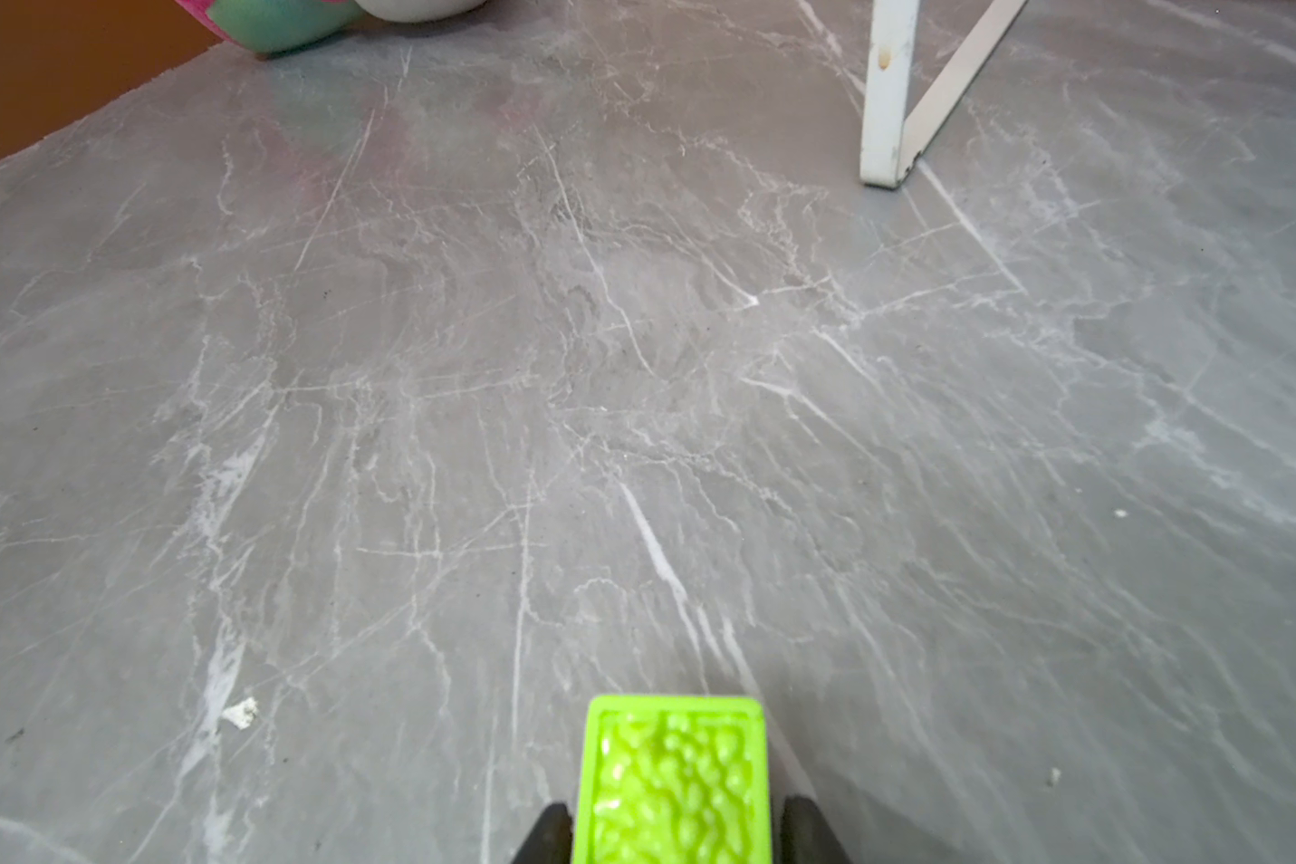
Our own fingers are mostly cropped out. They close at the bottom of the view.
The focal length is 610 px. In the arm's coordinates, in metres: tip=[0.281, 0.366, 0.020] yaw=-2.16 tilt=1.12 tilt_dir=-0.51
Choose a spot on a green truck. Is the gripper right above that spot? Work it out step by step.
Green truck: pixel (675, 849)
Going straight down, the gripper lands at: (683, 835)
Offset right in the picture ~ 0.002 m
Offset up in the picture ~ -0.005 m
Picture right, in the arm's axes = (cos(yaw), sin(yaw)) = (cos(-2.16), sin(-2.16)) = (-0.556, -0.831)
Picture up, in the arm's axes = (-sin(yaw), cos(yaw)) = (0.831, -0.556)
Move = offset right * picture right + offset up * picture up = 0.002 * (-0.556, -0.831) + (-0.005) * (0.831, -0.556) = (-0.005, 0.001) m
New position = tip + move = (0.281, 0.366) + (-0.005, 0.001) = (0.276, 0.367) m
Length of the move = sqrt((-0.005)**2 + 0.001**2) = 0.005 m
Lined up (within 0.02 m)? 0.005 < 0.02, so yes
